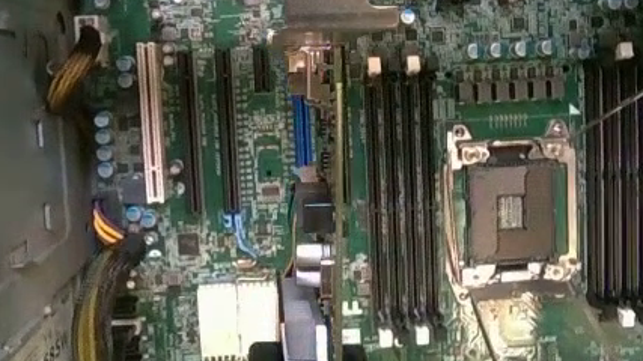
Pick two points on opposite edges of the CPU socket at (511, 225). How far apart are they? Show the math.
True size ~ 7.9 cm
Opposite edges: (507, 141), (514, 282)
Size in the image = sqrt((514 - 507)**2 + (282 - 141)**2) = 141 px
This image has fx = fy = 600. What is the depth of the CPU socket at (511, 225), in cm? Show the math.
Distance from the camera = focal length * true size / size in the image = 600 * 7.9 / 141 = 33.6 cm
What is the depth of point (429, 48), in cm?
32.7
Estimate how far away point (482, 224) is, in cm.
33.1
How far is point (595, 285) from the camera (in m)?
0.33
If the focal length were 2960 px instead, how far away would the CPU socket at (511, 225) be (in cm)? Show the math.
Distance from the camera = focal length * true size / size in the image = 2960 * 7.9 / 141 = 165.8 cm
